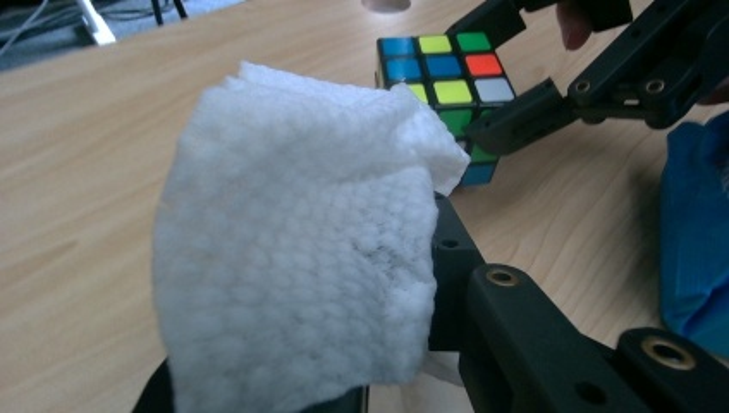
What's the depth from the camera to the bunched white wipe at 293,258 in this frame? It's 0.062m away.
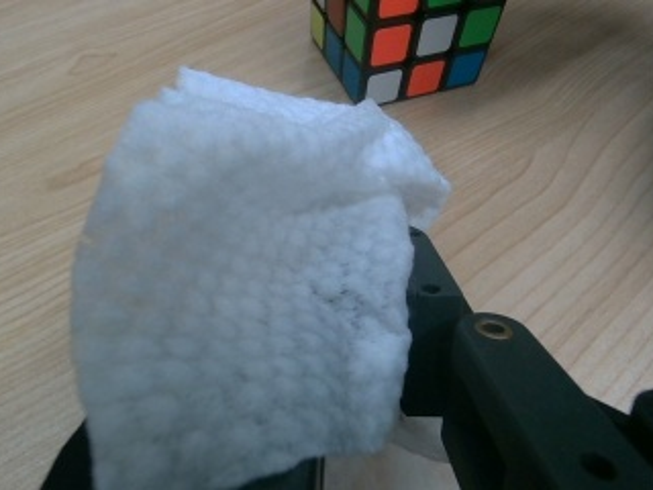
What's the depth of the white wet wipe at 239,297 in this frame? It's 0.062m away.
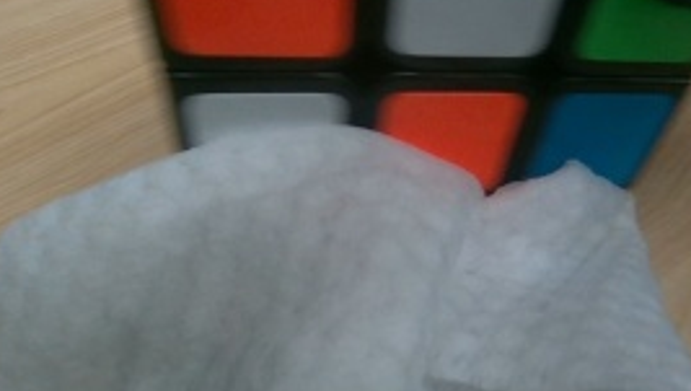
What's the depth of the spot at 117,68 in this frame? It's 0.180m away.
